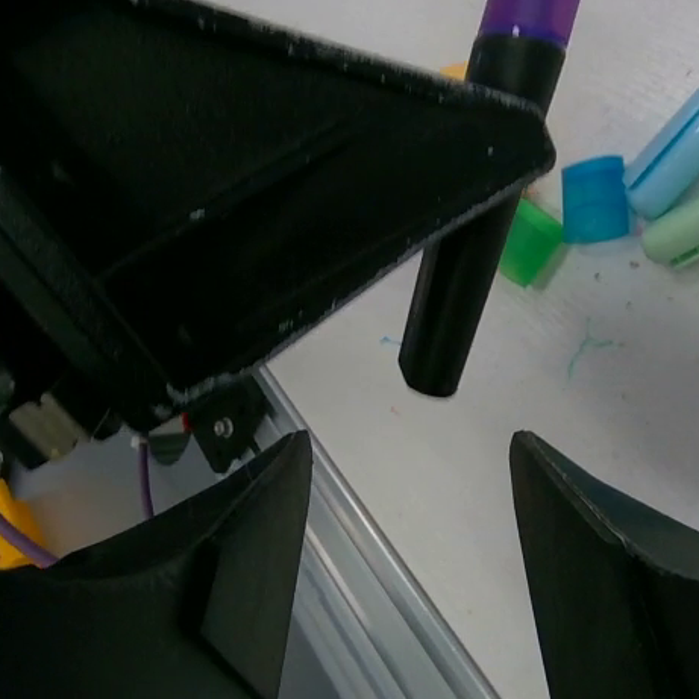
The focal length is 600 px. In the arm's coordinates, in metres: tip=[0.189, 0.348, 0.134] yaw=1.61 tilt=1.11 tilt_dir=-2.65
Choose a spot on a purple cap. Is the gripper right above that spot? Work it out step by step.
Purple cap: pixel (536, 6)
Where the gripper would land: (409, 420)
Gap right in the picture: about 0.049 m
Gap up in the picture: about 0.076 m
Picture right, in the arm's axes = (cos(yaw), sin(yaw)) = (cos(1.61), sin(1.61)) = (-0.039, 0.999)
Picture up, in the arm's axes = (-sin(yaw), cos(yaw)) = (-0.999, -0.039)
Move = gap right * picture right + gap up * picture up = 0.049 * (-0.039, 0.999) + 0.076 * (-0.999, -0.039) = (-0.078, 0.046) m
Goal = tip + move = (0.189, 0.348) + (-0.078, 0.046) = (0.111, 0.394) m
Length of the move = sqrt((-0.078)^2 + 0.046^2) = 0.091 m
Lined up (within 0.02 m)? 0.091 >= 0.02, so no
